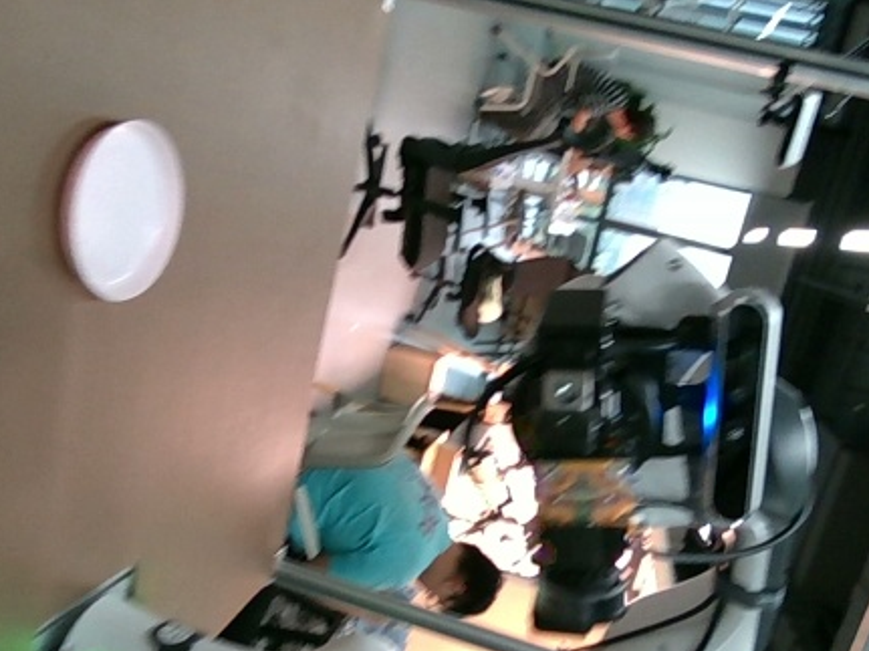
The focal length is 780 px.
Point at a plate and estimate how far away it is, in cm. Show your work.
Pixel: (126, 196)
Edges: (123, 121), (123, 299)
Size in pixels = 299 - 121 = 178 px
Actual size ≈ 18.6 cm
Distance from the camera = focal length × actual size / size in pixels = 780 × 18.6 / 178 = 81.5 cm
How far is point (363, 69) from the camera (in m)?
1.41
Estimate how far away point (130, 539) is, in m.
1.05
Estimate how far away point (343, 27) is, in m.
1.27
